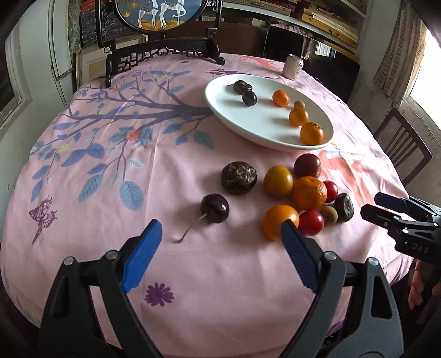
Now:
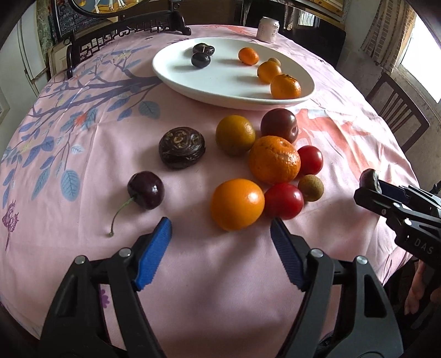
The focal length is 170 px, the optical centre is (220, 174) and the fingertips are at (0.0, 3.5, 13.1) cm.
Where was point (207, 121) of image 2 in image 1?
[254, 157]
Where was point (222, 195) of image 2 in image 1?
[273, 214]
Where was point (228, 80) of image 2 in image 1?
[267, 122]
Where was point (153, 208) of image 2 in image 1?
[219, 223]
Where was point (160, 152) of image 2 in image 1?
[223, 180]
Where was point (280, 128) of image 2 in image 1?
[310, 171]
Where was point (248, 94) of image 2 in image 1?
[284, 138]
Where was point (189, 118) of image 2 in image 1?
[239, 153]
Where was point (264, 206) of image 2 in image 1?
[298, 224]
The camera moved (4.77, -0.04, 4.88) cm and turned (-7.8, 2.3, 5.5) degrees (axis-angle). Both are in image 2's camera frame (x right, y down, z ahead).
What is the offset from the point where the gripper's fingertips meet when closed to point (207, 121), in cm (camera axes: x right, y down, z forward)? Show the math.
Same point in image 1: (254, 157)
Lens distortion: small
Corrected for the turn = (254, 157) rotated by (7.8, -2.3, -5.5) degrees = (245, 130)
Shift in x = 245 - 207 = 38 px
Pixels from centre = 245 - 220 = 25 px
Depth = (focal length × move right - pixels from centre × move ahead) / shift = (170 × 4.77 - 25 × 4.88) / 38 = (810.9 - 122) / 38 = 688.9 / 38 = 18.1 cm
Right of the camera ≈ -1.5 cm
Down from the camera ≈ -6.0 cm
From the fingertips = (right, down, depth) - fingertips = (-1.5, -6.0, 18.1) - (0.0, 3.5, 13.1) = (-1.5, -9.5, 5.0) cm
Would closing now pinch that exact spot? no
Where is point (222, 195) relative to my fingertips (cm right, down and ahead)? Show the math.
Same point in image 1: (273, 214)
Lens distortion: too large to triangulate
Estimated depth ≈ 10.9 cm
Right of the camera = (x - centre x) × depth / focal length = (222 - 220) × 10.9 / 170 = 0.1 cm
Down from the camera = (y - centre y) × depth / focal length = (195 - 174) × 10.9 / 170 = 1.3 cm
From the fingertips = (right, down, depth) - fingertips = (0.1, 1.3, 10.9) - (0.0, 3.5, 13.1) = (0.1, -2.2, -2.2) cm
Would closing now pinch that exact spot? no
